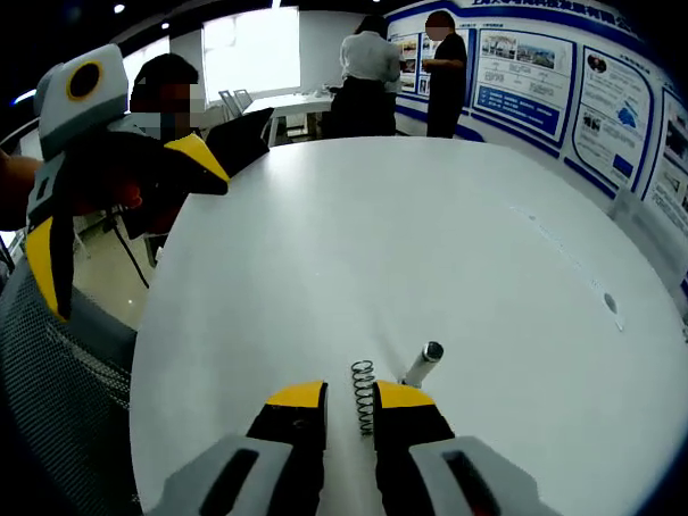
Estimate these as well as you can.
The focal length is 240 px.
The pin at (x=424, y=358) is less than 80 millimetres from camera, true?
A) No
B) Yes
A) No
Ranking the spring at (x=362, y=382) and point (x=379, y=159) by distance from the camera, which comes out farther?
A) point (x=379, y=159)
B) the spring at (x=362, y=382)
A) point (x=379, y=159)
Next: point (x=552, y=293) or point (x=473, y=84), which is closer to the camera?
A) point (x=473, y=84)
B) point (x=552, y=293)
B) point (x=552, y=293)
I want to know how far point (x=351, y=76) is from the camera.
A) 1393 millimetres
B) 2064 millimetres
A) 1393 millimetres
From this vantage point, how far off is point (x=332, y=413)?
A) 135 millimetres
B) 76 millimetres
A) 135 millimetres
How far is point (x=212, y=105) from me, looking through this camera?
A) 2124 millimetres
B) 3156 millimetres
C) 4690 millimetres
B) 3156 millimetres
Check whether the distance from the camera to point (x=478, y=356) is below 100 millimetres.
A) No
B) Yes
A) No
